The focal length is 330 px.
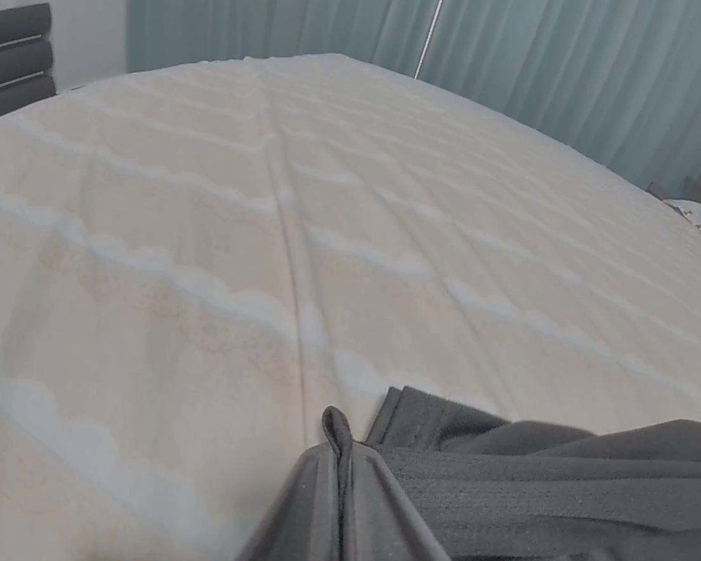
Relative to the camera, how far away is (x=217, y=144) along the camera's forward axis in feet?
0.80

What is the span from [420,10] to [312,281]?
58.97 inches

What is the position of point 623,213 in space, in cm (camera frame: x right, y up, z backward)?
(50.5, 12.5, -49.8)

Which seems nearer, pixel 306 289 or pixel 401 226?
pixel 306 289

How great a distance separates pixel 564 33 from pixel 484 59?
0.37 meters

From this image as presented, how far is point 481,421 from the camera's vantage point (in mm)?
108

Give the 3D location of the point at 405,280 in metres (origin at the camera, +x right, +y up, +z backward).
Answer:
(0.029, 0.000, -0.172)

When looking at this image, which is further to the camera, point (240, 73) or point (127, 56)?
point (127, 56)

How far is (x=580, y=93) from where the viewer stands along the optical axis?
1.14 metres

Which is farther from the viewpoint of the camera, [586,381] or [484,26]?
[484,26]

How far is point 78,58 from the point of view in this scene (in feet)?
4.00

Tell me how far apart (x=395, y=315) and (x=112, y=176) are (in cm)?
19.5

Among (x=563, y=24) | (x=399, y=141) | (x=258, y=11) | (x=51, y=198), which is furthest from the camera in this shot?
(x=258, y=11)

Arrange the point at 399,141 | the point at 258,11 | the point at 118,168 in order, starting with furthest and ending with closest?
the point at 258,11 → the point at 399,141 → the point at 118,168

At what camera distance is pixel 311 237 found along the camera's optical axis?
179 millimetres

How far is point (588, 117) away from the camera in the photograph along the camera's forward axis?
3.921ft

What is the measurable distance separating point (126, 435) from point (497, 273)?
0.21m

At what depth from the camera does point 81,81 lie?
4.355 ft

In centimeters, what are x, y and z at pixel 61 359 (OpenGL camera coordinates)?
(-10.1, -2.7, -8.9)

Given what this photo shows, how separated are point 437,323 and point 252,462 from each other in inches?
4.05

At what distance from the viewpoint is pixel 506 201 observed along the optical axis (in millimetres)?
311

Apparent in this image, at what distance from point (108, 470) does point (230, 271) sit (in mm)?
95

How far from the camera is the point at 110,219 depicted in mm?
147
